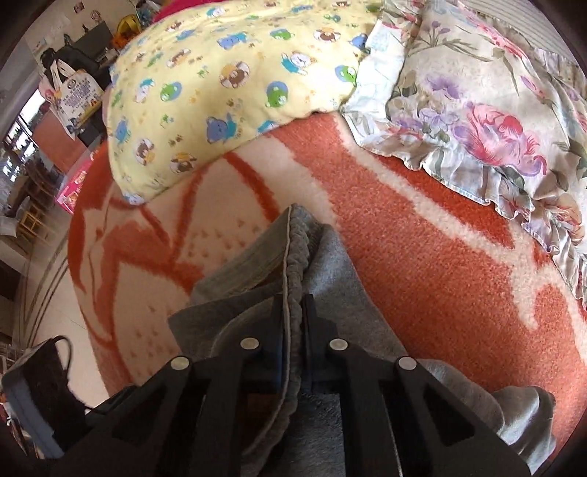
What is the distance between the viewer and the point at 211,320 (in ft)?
0.491

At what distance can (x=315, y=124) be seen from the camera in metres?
0.226

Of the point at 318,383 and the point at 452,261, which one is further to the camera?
the point at 452,261

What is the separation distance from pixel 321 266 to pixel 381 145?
0.158 meters

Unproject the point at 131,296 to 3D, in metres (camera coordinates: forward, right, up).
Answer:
(0.210, -0.185, -0.063)

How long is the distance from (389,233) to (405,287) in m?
0.046

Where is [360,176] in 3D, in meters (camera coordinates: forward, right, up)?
(0.204, 0.066, 0.063)

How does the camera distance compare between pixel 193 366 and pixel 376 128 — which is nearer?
pixel 193 366

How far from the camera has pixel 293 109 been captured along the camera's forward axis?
20.3 centimetres

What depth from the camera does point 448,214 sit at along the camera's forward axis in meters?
0.165

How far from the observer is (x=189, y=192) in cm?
23.2

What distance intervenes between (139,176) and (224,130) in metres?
0.114

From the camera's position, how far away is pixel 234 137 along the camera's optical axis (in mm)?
214

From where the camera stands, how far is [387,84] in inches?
7.32

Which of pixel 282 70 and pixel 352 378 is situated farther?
pixel 282 70

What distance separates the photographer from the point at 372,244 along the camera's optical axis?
0.579 ft

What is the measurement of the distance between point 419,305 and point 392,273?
0.112 feet

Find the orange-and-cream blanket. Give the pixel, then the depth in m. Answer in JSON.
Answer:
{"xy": [422, 257], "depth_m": 0.161}
